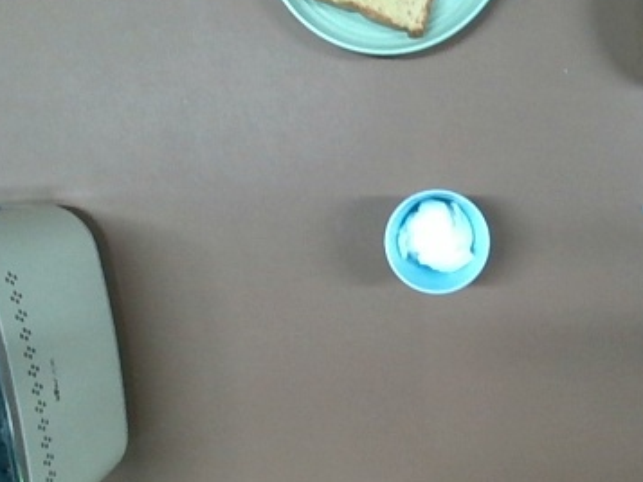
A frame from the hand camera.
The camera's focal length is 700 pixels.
the spot at column 107, row 238 distance to camera ... 25 in.
the spot at column 206, row 473 distance from viewpoint ... 26 in.
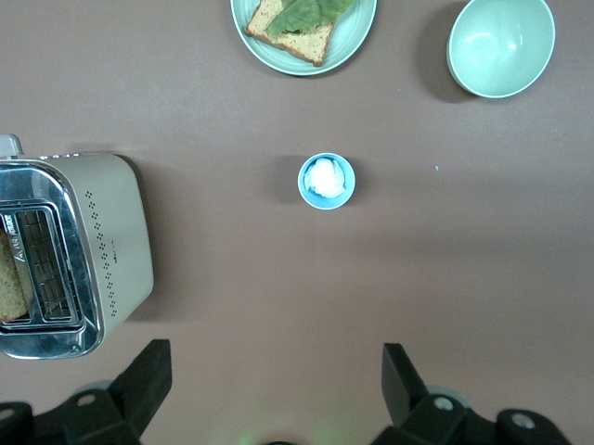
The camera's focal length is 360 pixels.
the spot at column 507, row 172 distance to camera ... 22 in.
the spot at column 550, row 177 distance from viewpoint ... 22 in.
